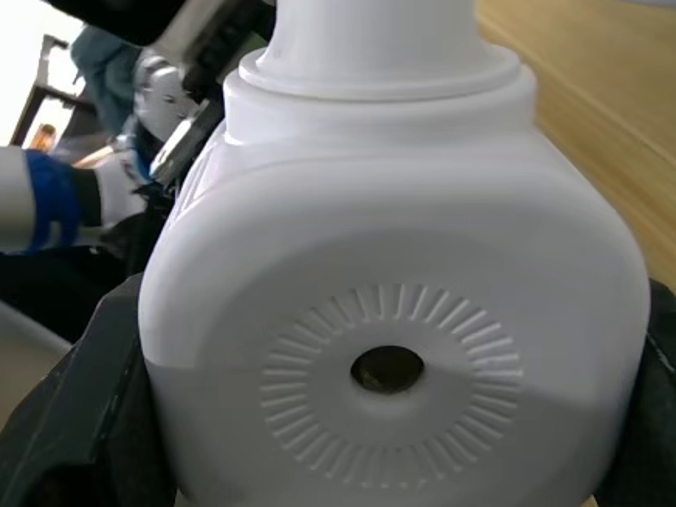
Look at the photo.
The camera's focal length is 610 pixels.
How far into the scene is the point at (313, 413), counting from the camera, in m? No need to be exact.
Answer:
0.07 meters
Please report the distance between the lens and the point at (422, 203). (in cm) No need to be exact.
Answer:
6 centimeters
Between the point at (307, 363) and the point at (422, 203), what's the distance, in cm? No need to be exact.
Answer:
2 centimeters
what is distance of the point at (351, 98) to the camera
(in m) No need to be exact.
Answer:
0.06 meters
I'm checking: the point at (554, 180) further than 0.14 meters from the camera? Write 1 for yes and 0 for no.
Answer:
0
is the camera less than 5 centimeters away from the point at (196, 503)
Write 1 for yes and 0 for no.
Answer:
0
